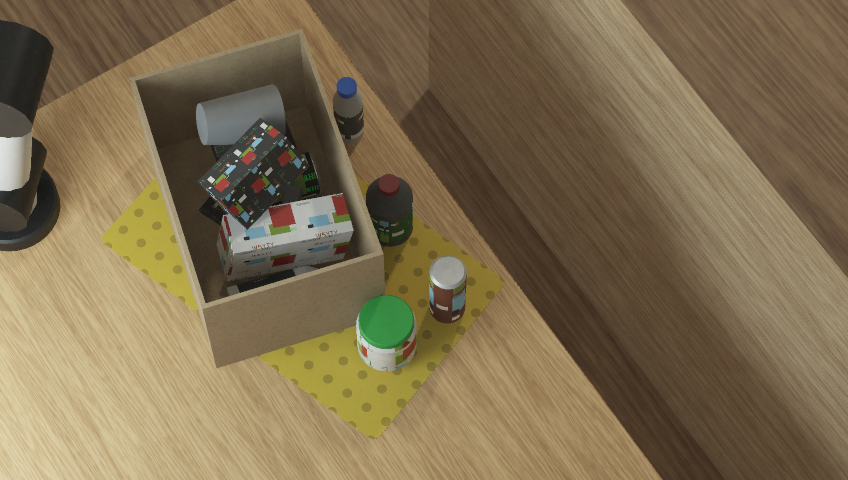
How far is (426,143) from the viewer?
3954mm

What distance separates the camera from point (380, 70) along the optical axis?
4.02m

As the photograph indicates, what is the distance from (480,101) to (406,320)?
887 mm

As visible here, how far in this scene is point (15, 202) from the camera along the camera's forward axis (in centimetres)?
299.8

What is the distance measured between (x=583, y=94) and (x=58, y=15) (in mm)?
1269

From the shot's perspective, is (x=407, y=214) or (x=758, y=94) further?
(x=758, y=94)

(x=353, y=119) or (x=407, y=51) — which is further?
(x=407, y=51)

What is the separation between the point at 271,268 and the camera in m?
3.01

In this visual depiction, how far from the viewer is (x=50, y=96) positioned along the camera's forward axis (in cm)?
399.6

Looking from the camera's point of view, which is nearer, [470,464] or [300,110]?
[470,464]

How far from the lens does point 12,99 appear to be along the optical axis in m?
2.70

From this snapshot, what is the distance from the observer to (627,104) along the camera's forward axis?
3.13m

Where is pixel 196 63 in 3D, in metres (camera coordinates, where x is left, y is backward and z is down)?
(0.328, -2.999, -0.254)

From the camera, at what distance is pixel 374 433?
9.818 feet

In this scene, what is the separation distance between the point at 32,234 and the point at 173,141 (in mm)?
260

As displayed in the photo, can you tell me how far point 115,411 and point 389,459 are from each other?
403mm

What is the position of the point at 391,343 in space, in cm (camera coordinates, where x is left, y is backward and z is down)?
(4.6, -294.8, 14.7)
